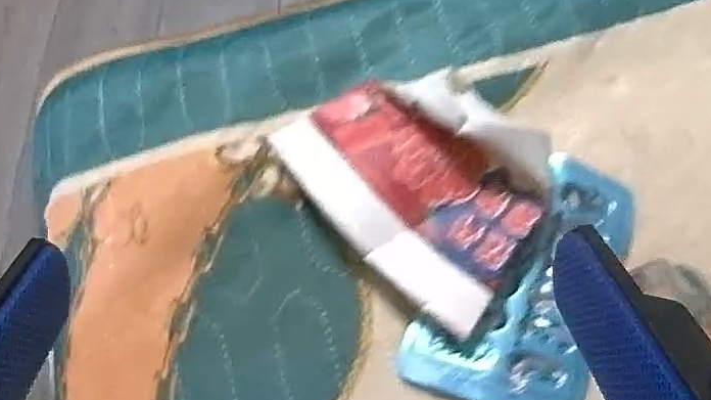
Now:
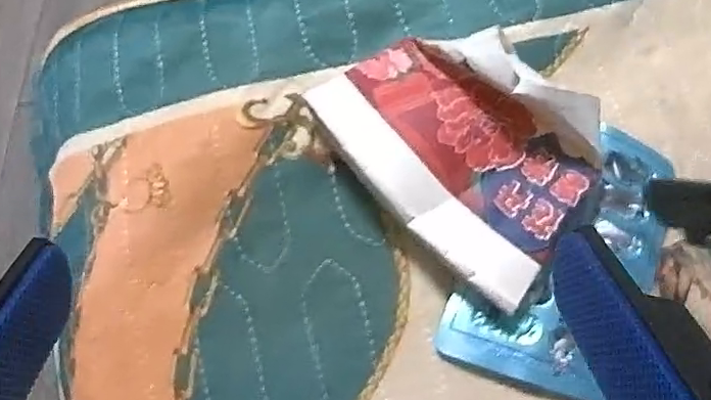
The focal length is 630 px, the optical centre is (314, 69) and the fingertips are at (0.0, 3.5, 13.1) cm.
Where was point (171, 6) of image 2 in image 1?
[152, 56]
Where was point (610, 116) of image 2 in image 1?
[570, 147]
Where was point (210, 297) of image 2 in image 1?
[188, 325]
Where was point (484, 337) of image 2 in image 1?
[442, 361]
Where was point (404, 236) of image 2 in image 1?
[365, 267]
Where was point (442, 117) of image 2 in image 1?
[399, 155]
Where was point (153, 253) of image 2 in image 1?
[136, 285]
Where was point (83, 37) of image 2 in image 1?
[72, 87]
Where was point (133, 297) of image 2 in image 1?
[118, 324]
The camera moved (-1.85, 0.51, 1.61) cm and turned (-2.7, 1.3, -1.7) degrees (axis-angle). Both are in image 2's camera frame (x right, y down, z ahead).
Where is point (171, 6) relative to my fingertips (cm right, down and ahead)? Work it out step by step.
Same point in image 1: (152, 56)
Lens distortion: small
Corrected for the turn = (152, 56) rotated by (2.7, -1.3, 1.7) degrees = (137, 21)
Parallax in x = 137 − 171 = -34 px
Pixels from centre = 137 − 314 = -177 px
Depth = (focal length × move right − pixels from centre × move ahead) / parallax = (630 × (-1.85) − (-177) × 1.61) / (-34) = (-1165.5 − (-284.97)) / (-34) = -880.53 / (-34) = 25.9 cm
Right of the camera ≈ -6.1 cm
Down from the camera ≈ -2.6 cm
Offset = (right, down, depth) − fingertips = (-6.1, -2.6, 25.9) − (0.0, 3.5, 13.1) = (-6.1, -6.1, 12.8) cm
Between the fingers? no
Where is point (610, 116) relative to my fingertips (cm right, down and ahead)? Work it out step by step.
Same point in image 1: (570, 147)
Lens distortion: too large to triangulate
Depth ≈ 22.6 cm
Right of the camera ≈ 11.5 cm
Down from the camera ≈ 1.8 cm
Offset = (right, down, depth) − fingertips = (11.5, 1.8, 22.6) − (0.0, 3.5, 13.1) = (11.5, -1.7, 9.5) cm
Between the fingers? no
